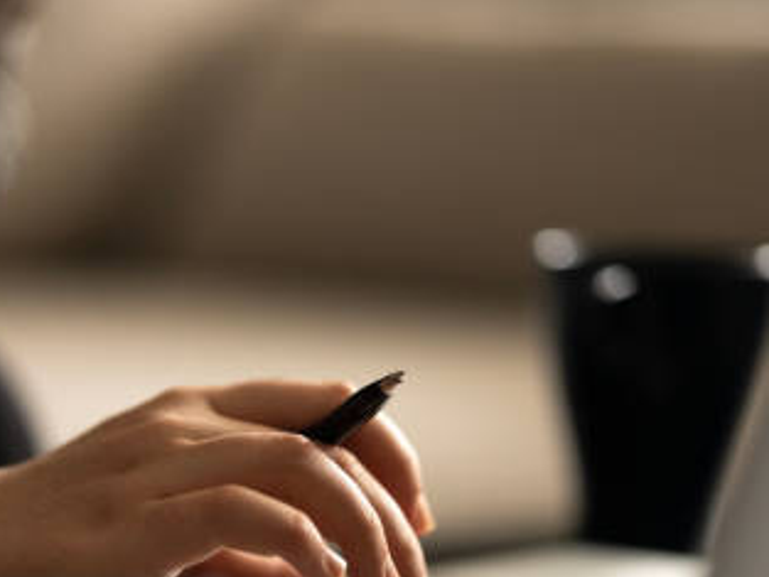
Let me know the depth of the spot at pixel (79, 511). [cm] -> approximately 113.2 cm
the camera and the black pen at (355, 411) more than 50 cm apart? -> yes
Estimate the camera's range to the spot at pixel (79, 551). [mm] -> approximately 1126 mm
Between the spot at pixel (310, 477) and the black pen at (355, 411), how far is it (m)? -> approximately 0.037 m
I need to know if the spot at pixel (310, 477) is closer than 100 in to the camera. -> yes
